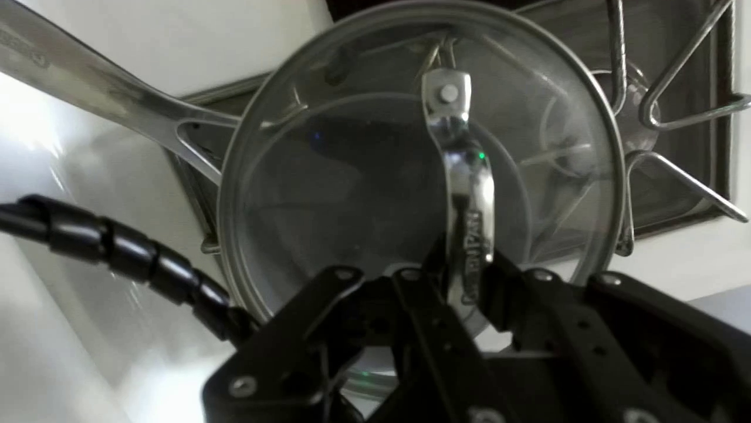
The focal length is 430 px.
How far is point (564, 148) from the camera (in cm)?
18.5
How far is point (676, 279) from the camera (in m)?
0.405
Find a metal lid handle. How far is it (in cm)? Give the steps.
Location: (464, 177)
Edge pixels: (445, 66), (479, 279)
Size in the image = √((479 - 445)² + (279 - 66)²) = 216 px
Actual size ≈ 7.6 cm
Depth = focal length × actual size / size in the image = 430 × 7.6 / 216 = 15.1 cm
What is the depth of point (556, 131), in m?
0.182
